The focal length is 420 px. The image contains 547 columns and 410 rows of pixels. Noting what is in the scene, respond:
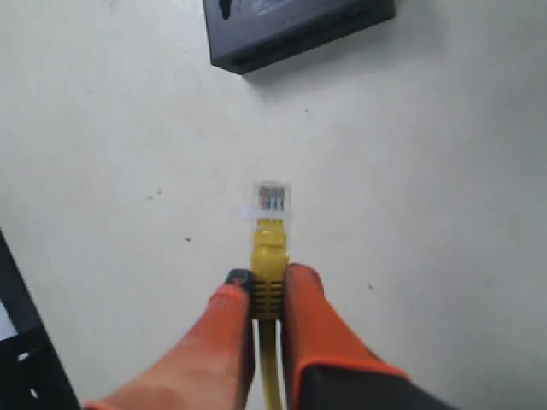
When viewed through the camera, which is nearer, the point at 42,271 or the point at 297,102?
the point at 297,102

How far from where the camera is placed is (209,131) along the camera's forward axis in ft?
0.766

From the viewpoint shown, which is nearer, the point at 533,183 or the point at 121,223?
the point at 533,183

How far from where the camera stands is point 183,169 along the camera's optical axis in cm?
24.6

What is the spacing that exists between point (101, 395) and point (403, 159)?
0.258m

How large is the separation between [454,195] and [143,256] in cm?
18.8

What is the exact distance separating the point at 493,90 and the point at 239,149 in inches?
4.69

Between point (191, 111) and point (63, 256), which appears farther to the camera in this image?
point (63, 256)

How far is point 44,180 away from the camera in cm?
33.5

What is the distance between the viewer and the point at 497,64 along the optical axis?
0.507 feet

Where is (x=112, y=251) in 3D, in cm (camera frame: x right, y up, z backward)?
(-10.7, -4.2, -28.4)

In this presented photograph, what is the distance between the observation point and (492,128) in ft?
0.509

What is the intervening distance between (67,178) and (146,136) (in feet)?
0.306

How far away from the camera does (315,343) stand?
0.261 ft

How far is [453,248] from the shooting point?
163 mm

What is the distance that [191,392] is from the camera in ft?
0.205

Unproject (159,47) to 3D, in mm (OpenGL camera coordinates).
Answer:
(-68, 86, -257)

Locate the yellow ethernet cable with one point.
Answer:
[271, 241]
